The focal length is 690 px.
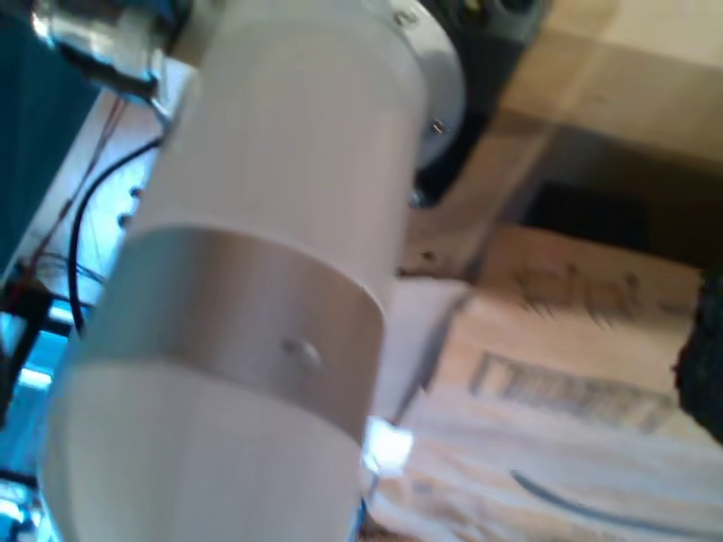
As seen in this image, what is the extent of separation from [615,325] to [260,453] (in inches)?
5.78

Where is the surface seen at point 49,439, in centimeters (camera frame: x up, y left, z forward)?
(-4.1, 7.8, 17.5)

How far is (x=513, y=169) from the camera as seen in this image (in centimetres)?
33.4

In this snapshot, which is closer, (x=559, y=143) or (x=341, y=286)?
(x=341, y=286)

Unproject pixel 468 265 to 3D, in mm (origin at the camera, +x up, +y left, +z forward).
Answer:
(6, -65, 407)

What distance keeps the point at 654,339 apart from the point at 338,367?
130 mm

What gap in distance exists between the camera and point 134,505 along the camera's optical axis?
0.15m

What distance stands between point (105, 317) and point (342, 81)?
0.344 feet

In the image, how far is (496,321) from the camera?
0.26 metres

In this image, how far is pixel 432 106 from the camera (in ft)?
0.91

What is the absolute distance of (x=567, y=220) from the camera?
0.35 m

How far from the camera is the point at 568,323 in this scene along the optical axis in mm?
253

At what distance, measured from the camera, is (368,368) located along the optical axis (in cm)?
20.1

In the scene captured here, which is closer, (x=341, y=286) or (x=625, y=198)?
(x=341, y=286)

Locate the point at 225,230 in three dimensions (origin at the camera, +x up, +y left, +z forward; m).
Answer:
(0.012, 0.037, 0.190)

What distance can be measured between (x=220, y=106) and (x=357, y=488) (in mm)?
123

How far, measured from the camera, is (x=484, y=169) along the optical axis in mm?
337

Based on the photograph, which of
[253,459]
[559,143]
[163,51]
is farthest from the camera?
[559,143]

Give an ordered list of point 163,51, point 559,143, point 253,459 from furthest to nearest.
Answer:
point 559,143 > point 163,51 > point 253,459

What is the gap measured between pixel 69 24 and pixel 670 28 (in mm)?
218

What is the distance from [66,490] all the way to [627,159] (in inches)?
10.37

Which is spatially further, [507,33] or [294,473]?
[507,33]

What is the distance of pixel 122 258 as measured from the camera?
0.20 metres
